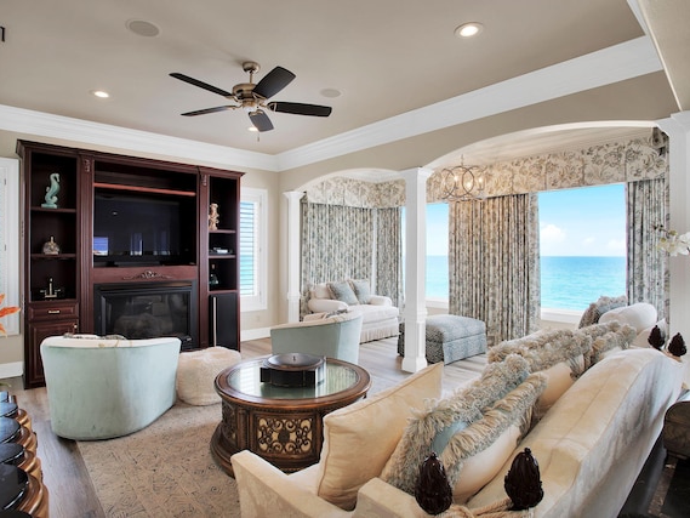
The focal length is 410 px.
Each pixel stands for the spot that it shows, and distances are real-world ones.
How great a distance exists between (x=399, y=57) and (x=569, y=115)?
4.96ft

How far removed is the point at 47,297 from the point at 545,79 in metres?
5.38

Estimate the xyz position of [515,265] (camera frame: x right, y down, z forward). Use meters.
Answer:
(2.59, 0.09, 6.38)

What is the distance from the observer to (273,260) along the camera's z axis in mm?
6817

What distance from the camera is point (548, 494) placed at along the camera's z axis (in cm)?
107

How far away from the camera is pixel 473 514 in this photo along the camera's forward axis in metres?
1.07

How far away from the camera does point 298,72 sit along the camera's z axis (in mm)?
3550

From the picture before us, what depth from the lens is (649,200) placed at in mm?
5249

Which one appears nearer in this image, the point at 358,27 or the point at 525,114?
the point at 358,27

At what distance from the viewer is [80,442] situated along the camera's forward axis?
296 cm

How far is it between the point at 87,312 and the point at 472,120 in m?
4.57

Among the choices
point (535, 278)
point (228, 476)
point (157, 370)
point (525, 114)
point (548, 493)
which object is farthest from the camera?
point (535, 278)

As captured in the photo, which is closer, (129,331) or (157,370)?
(157,370)

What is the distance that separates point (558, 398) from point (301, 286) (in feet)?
17.9

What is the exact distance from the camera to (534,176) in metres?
6.12

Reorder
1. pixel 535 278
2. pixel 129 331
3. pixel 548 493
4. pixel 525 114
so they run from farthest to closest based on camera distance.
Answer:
1. pixel 535 278
2. pixel 129 331
3. pixel 525 114
4. pixel 548 493

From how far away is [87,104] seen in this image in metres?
4.25

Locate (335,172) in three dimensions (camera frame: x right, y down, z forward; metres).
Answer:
(-0.14, -1.22, 5.82)

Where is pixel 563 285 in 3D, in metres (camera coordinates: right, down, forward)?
(5.81, 0.71, 11.23)

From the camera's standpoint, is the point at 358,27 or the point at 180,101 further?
the point at 180,101

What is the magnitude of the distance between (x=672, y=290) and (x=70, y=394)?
4.34 meters

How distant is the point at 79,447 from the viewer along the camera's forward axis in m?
2.89

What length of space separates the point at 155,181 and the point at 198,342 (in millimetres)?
2246
